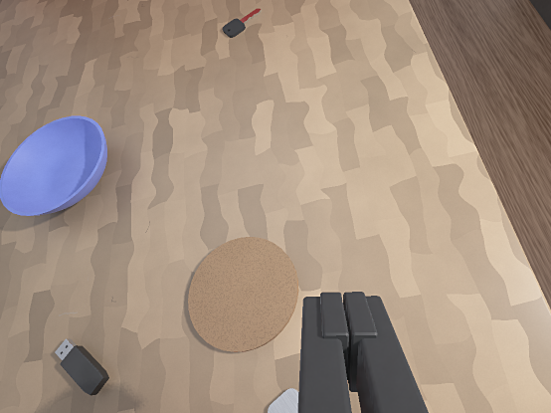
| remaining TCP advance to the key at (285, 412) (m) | 0.058 |
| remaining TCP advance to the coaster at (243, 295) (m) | 0.112 |
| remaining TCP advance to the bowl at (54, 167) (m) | 0.234 |
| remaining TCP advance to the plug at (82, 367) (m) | 0.095 |
